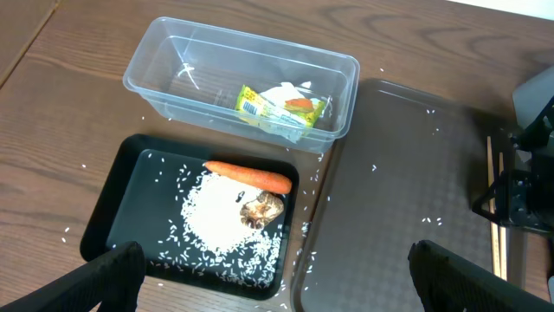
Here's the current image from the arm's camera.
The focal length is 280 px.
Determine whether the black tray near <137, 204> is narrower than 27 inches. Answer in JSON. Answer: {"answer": true}
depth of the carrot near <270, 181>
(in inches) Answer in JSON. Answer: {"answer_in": 16.2}
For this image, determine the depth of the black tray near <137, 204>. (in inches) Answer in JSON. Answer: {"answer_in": 16.6}
